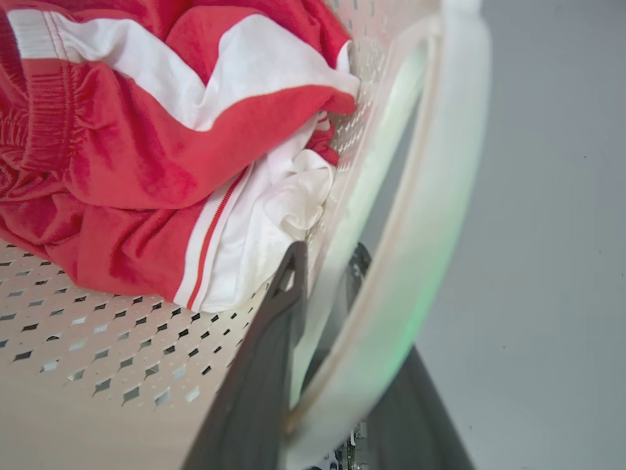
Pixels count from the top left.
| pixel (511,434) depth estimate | 43.1 centimeters |
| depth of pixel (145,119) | 17.1 centimeters |
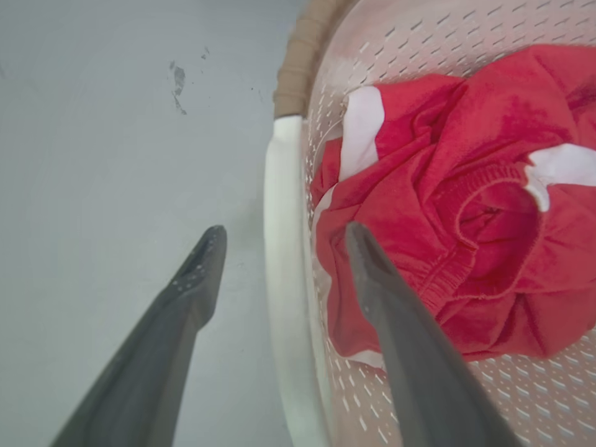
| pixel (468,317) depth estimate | 23.7 centimeters |
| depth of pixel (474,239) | 22.3 centimeters |
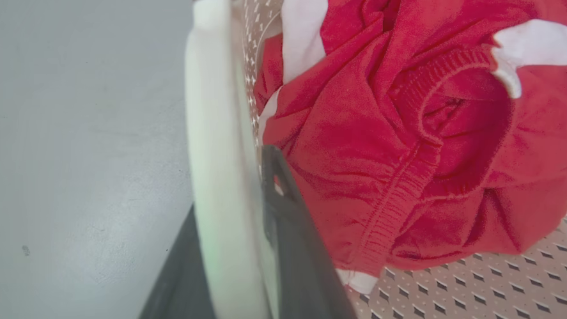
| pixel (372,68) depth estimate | 20.5 centimeters |
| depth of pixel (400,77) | 20.5 centimeters |
